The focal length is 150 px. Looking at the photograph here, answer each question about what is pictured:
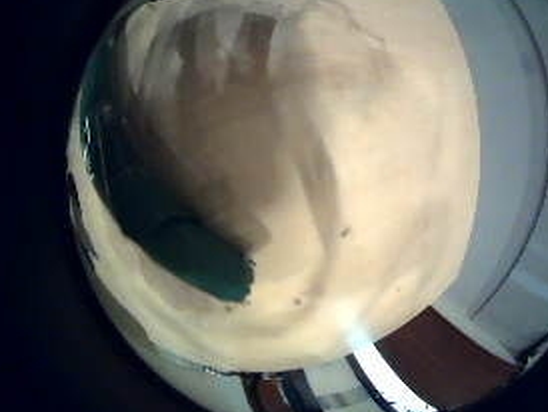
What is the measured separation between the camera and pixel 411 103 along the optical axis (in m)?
0.053

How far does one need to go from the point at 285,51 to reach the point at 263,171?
6.4 centimetres

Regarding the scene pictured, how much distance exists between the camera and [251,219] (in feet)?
0.287

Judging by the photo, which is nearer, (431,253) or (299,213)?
(299,213)

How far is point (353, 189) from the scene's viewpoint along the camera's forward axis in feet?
0.258

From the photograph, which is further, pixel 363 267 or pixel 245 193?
pixel 363 267

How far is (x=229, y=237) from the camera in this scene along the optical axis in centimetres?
9.2

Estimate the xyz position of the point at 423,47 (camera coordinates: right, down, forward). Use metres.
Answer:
(0.101, -0.120, 0.030)

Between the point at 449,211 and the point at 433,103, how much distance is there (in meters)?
0.117

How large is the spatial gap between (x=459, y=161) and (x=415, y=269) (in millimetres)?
128

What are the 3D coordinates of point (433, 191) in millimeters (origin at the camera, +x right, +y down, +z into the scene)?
(128, -4, 77)

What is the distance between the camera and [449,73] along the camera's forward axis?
0.031 metres

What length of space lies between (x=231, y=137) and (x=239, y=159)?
11 mm

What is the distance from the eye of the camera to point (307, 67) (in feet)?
0.180

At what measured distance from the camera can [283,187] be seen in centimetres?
8.0

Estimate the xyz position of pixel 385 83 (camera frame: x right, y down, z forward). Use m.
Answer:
(0.060, -0.073, 0.051)

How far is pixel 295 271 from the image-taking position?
4.02 inches

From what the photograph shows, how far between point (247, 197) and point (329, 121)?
2.31 inches

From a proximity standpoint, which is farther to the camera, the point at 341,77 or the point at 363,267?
the point at 363,267

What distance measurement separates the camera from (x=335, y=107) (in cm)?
6.2

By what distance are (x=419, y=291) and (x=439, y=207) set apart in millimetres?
141
